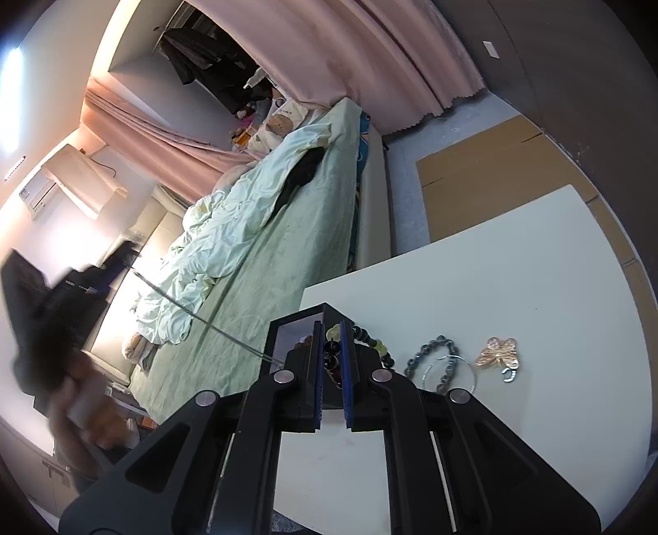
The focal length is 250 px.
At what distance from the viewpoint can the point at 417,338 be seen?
250 mm

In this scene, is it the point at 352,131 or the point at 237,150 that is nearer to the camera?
the point at 352,131

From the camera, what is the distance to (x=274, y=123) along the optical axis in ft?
5.26

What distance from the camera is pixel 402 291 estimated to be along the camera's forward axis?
0.981 feet

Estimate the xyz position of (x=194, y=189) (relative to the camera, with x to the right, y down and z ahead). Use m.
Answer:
(-1.277, -0.711, 2.079)

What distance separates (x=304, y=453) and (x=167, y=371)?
82.2cm

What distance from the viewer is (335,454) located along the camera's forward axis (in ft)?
0.73

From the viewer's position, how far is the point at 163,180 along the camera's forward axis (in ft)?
6.52

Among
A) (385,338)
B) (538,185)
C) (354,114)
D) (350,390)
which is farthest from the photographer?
(354,114)

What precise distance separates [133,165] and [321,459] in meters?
3.03

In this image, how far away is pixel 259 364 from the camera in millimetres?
413

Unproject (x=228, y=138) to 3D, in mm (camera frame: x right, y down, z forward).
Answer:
(-975, -1213, 2086)

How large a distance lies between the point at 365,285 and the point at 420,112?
147.0 centimetres

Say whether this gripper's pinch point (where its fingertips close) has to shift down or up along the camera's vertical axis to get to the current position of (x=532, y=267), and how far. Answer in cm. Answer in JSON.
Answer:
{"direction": "up", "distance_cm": 3.3}

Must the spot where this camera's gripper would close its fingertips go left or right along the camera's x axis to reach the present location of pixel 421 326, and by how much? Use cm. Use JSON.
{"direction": "right", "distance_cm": 9.8}

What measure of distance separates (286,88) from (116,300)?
2.10 meters

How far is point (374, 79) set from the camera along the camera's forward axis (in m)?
1.16

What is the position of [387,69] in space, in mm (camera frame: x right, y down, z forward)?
(335, -1123, 1111)

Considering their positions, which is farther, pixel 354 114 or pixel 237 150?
pixel 237 150

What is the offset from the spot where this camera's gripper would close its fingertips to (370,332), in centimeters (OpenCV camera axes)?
(4.9, 4.7, 16.9)

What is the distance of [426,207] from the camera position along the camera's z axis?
39.58 inches

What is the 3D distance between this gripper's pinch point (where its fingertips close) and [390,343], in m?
0.17

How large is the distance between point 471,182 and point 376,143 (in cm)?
60.6

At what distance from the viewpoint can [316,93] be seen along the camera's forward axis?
4.068 ft

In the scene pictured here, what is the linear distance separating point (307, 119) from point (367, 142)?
629 millimetres

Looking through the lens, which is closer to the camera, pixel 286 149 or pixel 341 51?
pixel 286 149

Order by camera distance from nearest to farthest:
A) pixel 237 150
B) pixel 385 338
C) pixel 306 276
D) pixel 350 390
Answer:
pixel 350 390 < pixel 385 338 < pixel 306 276 < pixel 237 150
